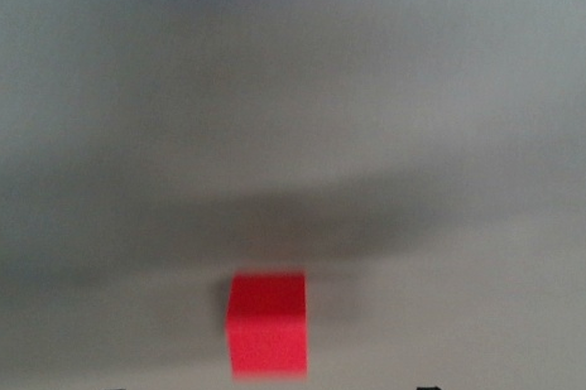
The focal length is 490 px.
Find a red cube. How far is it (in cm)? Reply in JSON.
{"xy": [267, 313], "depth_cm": 22.1}
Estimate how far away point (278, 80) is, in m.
0.19
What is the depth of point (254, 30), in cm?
17.9
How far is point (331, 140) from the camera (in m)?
0.20
